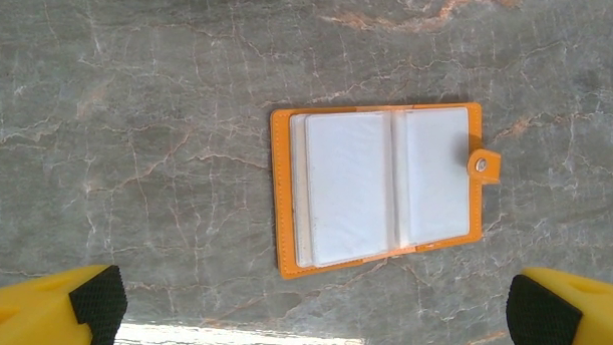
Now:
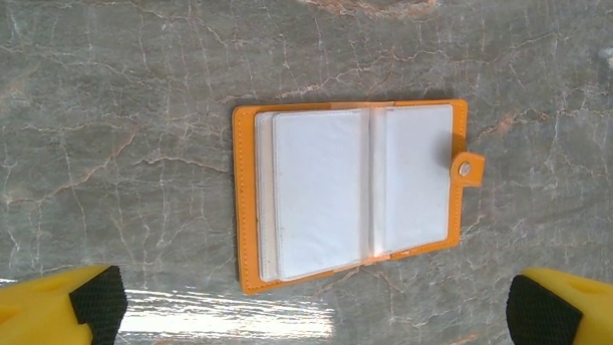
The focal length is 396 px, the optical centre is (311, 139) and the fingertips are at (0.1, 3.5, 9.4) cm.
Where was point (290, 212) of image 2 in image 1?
[322, 203]
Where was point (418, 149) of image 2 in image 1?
[437, 149]
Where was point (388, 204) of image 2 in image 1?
[412, 199]
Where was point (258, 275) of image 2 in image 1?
[295, 261]
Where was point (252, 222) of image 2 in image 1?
[288, 212]
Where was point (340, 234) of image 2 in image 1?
[368, 225]
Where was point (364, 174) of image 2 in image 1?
[388, 170]
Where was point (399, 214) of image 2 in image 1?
[422, 208]
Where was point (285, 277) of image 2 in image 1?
[319, 263]
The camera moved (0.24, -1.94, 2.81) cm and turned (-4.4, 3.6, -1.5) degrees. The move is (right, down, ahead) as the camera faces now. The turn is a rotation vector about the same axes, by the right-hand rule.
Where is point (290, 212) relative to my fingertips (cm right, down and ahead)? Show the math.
In image 1: (322, 203)
Lens distortion: small
Without the rotation = (322, 203) rotated by (4.4, -3.6, 1.5) degrees = (296, 172)
Shift in y = 172 - 212 = -40 px
Pixels from centre = 172 - 139 = 33 px
Depth = (focal length × move down - pixels from centre × move ahead) / shift = (396 × (-1.94) - 33 × 2.81) / (-40) = (-768.24 - 92.73) / (-40) = -860.97 / (-40) = 21.5 cm
Right of the camera = (x - centre x) × depth / focal length = (290 - 311) × 21.5 / 396 = -1.1 cm
Down from the camera = (y - centre y) × depth / focal length = (212 - 139) × 21.5 / 396 = 4.0 cm
From the fingertips = (right, down, depth) - fingertips = (-1.1, 4.0, 21.5) - (0.1, 3.5, 9.4) = (-1.2, 0.5, 12.1) cm
Would closing now pinch that exact spot? no
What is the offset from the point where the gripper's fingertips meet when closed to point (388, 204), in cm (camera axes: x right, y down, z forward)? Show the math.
In image 1: (412, 199)
Lens distortion: small
Without the rotation = (412, 199) rotated by (4.4, -3.6, 1.5) degrees = (384, 170)
Shift in y = 170 - 204 = -34 px
Pixels from centre = 170 - 139 = 31 px
Depth = (focal length × move down - pixels from centre × move ahead) / shift = (396 × (-1.94) - 31 × 2.81) / (-34) = (-768.24 - 87.11) / (-34) = -855.35 / (-34) = 25.2 cm
Right of the camera = (x - centre x) × depth / focal length = (388 - 311) × 25.2 / 396 = 4.9 cm
Down from the camera = (y - centre y) × depth / focal length = (204 - 139) × 25.2 / 396 = 4.1 cm
From the fingertips = (right, down, depth) - fingertips = (4.9, 4.1, 25.2) - (0.1, 3.5, 9.4) = (4.8, 0.6, 15.8) cm
Would closing now pinch that exact spot? no
